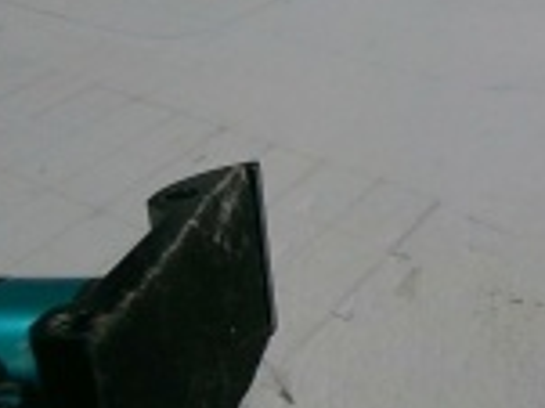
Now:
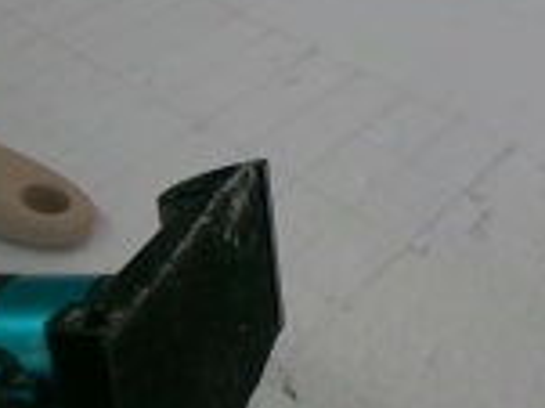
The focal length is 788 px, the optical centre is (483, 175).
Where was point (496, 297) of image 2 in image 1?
[430, 356]
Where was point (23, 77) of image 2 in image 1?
out of view
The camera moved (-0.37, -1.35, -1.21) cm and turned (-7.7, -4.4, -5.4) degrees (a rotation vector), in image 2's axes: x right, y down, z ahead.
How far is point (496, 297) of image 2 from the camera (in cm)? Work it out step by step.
In image 1: (430, 356)
Lens distortion: small
Without the rotation = (430, 356) rotated by (7.7, 4.4, 5.4) degrees = (480, 244)
Disparity in y = 244 - 297 = -53 px
Pixels from centre = 244 - 175 = 69 px
Depth = (focal length * move down - pixels from centre * move ahead) / disparity = (788 * (-1.35) - 69 * (-1.21)) / (-53) = (-1063.8 - (-83.49)) / (-53) = -980.31 / (-53) = 18.5 cm
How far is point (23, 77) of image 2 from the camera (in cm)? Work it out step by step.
In image 1: out of view, so can't triangulate
Depth by eye: about 24.2 cm
